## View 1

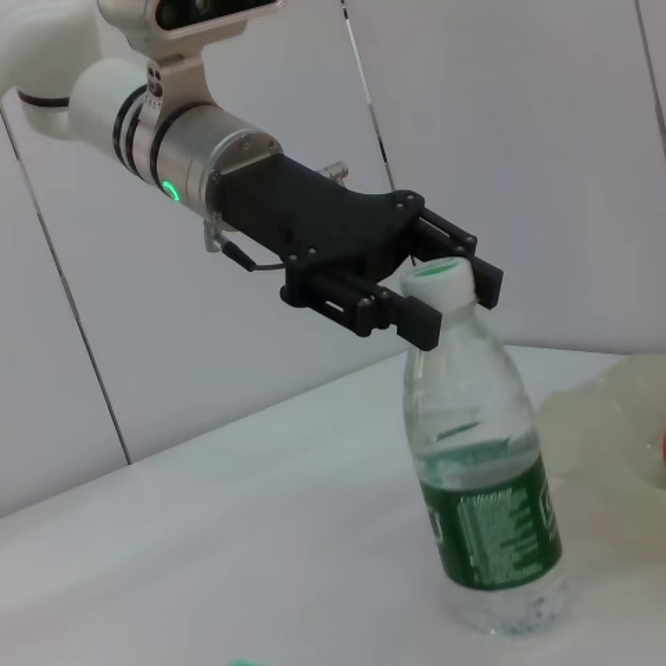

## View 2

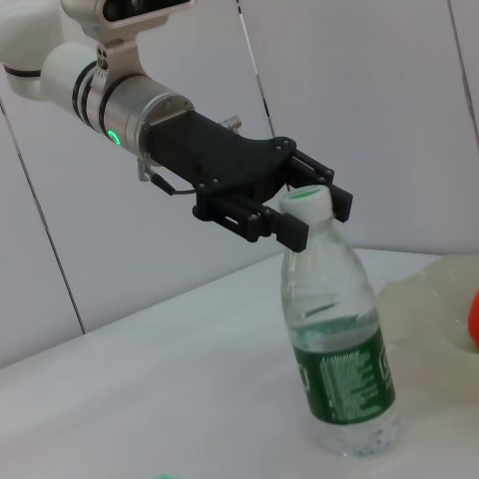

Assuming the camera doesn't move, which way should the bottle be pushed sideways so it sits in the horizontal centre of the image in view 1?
left

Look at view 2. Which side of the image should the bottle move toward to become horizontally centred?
left

